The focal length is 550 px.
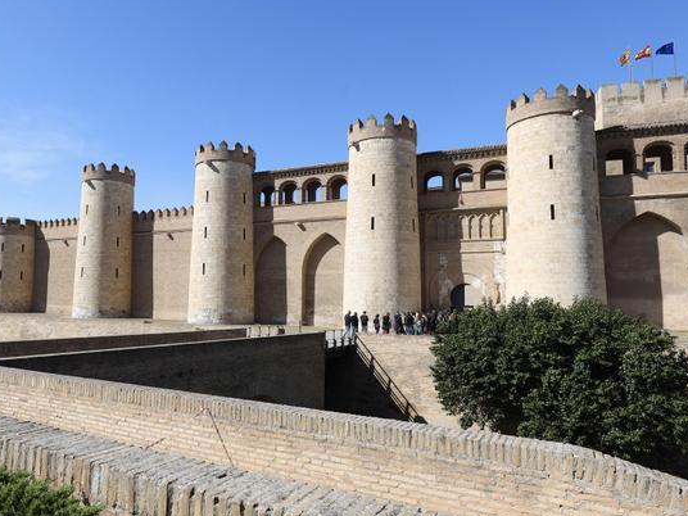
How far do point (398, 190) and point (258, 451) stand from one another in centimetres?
1798

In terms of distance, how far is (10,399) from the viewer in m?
6.42

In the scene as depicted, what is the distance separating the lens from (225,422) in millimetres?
5888

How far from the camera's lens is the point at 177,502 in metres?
3.32

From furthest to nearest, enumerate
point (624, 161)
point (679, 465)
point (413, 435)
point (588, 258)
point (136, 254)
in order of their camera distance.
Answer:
point (136, 254), point (624, 161), point (588, 258), point (679, 465), point (413, 435)

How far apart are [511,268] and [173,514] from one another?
19205 millimetres

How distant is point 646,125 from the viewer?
22360 millimetres

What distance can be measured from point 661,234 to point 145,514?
877 inches

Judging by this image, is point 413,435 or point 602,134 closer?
point 413,435

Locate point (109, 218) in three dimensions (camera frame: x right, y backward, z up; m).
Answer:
(-12.92, -28.94, 2.16)

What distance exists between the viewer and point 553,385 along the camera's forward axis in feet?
42.9

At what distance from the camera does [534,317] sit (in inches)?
553

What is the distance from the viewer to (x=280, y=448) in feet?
18.6

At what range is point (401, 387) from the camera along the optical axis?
17.3 m

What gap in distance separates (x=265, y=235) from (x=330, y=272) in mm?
3797

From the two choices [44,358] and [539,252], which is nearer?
[44,358]

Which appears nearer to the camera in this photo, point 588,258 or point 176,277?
point 588,258

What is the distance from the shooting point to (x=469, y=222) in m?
23.5

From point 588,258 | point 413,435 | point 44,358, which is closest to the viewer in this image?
point 413,435

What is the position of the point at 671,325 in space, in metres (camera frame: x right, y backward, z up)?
(11.34, -21.34, -2.38)

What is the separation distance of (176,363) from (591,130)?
16.8m

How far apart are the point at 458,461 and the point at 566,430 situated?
8373 mm

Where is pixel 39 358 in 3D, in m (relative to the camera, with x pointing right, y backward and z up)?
(-4.80, -8.09, -1.59)
